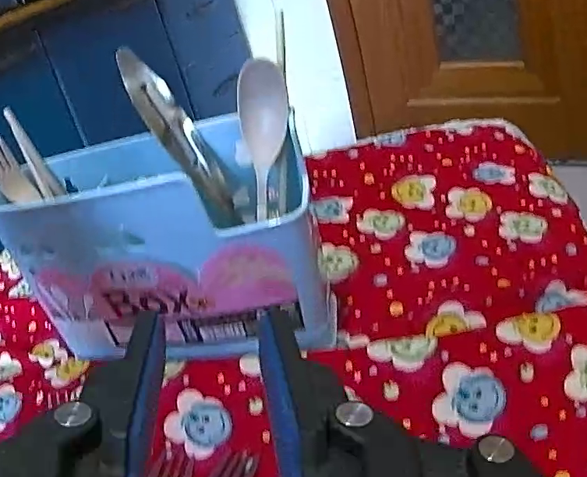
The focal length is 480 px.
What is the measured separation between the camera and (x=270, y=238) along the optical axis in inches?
9.43

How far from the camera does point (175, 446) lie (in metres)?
0.247

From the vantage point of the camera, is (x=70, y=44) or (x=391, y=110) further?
(x=391, y=110)

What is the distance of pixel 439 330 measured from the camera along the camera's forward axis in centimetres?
28.1

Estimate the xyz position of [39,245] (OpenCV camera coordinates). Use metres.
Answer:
(-0.146, 0.006, 0.250)

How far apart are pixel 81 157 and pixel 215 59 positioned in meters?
1.095

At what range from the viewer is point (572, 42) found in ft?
3.622

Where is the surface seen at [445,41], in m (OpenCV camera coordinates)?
(0.460, -0.553, 1.258)

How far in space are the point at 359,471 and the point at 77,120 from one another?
35.73 inches

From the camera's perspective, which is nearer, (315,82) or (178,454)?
(178,454)

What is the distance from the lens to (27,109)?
717 millimetres

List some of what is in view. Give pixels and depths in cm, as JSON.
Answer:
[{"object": "red flowered cloth", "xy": [479, 286], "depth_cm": 30.0}, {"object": "white spoon", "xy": [259, 123], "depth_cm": 25.1}, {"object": "light blue utensil box", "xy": [160, 239], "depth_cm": 23.7}]

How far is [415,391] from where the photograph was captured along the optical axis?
0.239 metres

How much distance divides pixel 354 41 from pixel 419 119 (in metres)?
0.314

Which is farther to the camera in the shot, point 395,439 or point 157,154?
point 157,154

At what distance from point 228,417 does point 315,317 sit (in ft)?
0.250

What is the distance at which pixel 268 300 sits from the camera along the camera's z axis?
0.866 ft

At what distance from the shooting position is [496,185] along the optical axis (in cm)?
37.7
